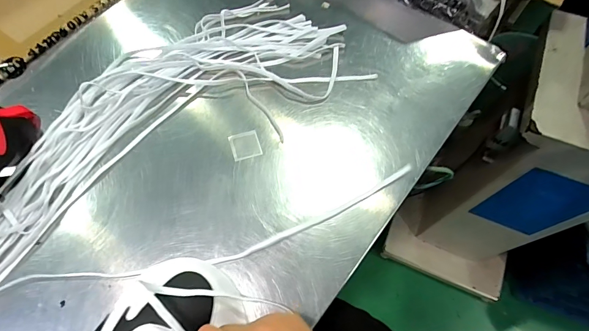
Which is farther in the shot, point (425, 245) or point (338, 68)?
point (425, 245)

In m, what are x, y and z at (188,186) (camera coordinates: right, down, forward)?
(-0.122, 0.024, 0.399)

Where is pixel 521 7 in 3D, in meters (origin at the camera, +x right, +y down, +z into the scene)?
(0.886, -0.621, 1.491)

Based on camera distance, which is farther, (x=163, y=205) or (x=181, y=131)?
(x=181, y=131)

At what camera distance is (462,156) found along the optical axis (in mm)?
1151

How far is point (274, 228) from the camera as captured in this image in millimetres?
383

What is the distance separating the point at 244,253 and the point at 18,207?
0.253 meters

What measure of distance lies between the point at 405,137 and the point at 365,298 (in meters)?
0.822

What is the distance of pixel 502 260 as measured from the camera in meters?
1.113

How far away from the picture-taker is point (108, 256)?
360 mm

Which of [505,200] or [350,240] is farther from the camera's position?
[505,200]

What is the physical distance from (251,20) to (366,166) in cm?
27.1

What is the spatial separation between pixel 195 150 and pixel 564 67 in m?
0.658

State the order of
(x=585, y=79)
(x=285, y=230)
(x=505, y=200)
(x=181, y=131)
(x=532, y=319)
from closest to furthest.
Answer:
(x=285, y=230) → (x=181, y=131) → (x=585, y=79) → (x=505, y=200) → (x=532, y=319)

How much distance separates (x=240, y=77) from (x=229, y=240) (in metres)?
0.214

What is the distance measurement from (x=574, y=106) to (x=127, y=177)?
0.697 metres

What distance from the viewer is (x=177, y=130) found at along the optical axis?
0.431 meters

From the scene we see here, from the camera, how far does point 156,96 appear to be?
44.4 cm

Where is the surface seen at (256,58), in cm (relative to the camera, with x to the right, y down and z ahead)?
(-5.1, -14.1, 47.0)

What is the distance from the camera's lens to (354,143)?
43.6 centimetres

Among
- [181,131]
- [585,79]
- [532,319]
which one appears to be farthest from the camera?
[532,319]

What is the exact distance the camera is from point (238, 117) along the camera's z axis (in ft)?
1.453

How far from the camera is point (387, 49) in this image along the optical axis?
1.643 feet
